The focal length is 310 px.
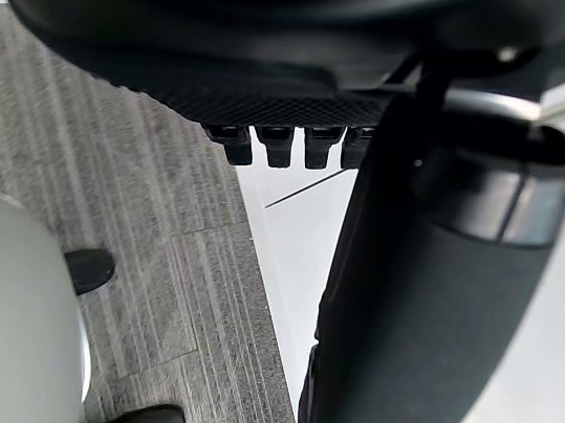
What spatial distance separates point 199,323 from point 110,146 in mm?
363

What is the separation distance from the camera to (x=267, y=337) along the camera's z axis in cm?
64.5

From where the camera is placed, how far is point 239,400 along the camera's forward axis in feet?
1.997

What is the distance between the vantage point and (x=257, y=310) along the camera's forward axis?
2.116 feet

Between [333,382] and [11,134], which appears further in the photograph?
[11,134]

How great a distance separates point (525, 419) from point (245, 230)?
1.720ft

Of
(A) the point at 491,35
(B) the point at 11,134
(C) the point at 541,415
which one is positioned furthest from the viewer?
(B) the point at 11,134

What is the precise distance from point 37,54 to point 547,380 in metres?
0.796

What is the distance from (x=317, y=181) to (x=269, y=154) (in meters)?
0.264

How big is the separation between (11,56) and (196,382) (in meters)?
0.649

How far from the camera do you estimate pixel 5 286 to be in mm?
197

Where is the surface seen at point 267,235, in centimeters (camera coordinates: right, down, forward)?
(-2.6, 4.3, 57.9)

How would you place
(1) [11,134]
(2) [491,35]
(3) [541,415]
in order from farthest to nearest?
(1) [11,134]
(3) [541,415]
(2) [491,35]

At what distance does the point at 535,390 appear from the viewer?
20.2cm

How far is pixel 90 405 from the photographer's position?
0.520 metres

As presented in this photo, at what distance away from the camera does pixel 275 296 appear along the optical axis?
0.606 meters

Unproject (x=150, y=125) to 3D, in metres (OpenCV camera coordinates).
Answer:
(-0.249, -0.164, 0.615)

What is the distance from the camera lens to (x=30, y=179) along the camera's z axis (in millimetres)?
539

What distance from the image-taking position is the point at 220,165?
655 millimetres

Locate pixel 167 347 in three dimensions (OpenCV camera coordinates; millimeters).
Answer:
(-206, 245, 574)

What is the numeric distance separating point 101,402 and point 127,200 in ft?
1.115

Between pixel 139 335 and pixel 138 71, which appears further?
pixel 139 335

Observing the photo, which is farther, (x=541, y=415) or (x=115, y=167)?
(x=115, y=167)
